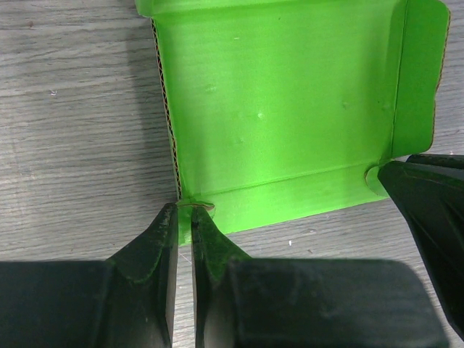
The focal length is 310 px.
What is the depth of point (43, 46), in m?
0.119
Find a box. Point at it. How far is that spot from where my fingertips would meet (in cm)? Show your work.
Where the fingertips would meet: at (183, 213), depth ~ 14.9 cm
Box: at (300, 77), depth ~ 14.0 cm
Ahead = object depth - fingertip depth = 14.0 - 14.9 = -0.9 cm
Right of the fingertips ~ 5.3 cm
Down from the fingertips ~ -6.2 cm
Total distance = sqrt(ahead**2 + right**2 + down**2) = sqrt((-0.9)**2 + 5.3**2 + (-6.2)**2) = 8.2 cm
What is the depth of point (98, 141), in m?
0.134
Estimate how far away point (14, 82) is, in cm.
12.0
